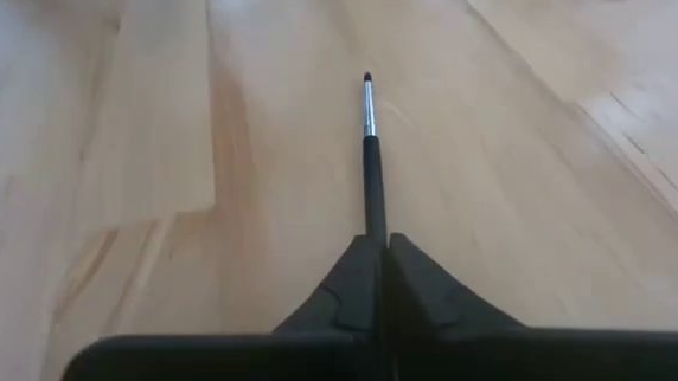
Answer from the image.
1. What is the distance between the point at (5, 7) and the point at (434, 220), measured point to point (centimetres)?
15.5cm.
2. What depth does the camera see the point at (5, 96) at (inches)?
4.1in.
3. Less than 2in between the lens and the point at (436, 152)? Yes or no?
No.
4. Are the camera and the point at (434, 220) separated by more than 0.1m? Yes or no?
No.
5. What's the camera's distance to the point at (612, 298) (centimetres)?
7.4cm.
